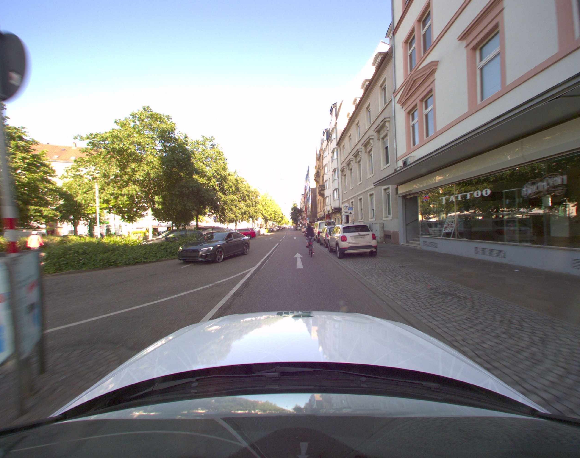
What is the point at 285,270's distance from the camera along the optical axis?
7751 mm

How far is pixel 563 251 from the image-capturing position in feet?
17.2

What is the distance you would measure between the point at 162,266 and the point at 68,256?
3393 mm

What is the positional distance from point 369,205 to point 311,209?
57576 millimetres

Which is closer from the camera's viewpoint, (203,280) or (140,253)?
(203,280)

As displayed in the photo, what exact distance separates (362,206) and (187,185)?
15.1 metres

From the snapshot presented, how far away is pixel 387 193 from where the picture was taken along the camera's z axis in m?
15.6

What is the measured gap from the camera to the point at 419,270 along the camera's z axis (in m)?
6.68

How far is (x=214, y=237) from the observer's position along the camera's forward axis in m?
12.0

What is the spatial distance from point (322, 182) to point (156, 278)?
42.5m

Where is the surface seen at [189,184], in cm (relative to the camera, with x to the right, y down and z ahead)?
(-651, -285, 1449)

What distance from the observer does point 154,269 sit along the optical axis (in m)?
8.34

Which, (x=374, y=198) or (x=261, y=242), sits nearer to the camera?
(x=374, y=198)

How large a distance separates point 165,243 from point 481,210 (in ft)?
58.9

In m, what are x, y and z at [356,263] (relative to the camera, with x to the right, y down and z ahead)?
(2.58, 1.31, 8.59)

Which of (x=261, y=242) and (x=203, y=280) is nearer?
(x=203, y=280)

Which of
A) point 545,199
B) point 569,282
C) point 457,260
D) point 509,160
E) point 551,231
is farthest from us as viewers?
point 545,199

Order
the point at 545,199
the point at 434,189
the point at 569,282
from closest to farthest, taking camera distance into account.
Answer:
the point at 569,282 → the point at 434,189 → the point at 545,199

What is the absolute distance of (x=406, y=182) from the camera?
11913mm

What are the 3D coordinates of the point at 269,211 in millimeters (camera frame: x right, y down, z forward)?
(-6065, -5277, 66005)

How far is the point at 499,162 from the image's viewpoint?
6.56 m

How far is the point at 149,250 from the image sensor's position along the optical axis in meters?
10.8

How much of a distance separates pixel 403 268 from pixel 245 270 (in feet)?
17.3
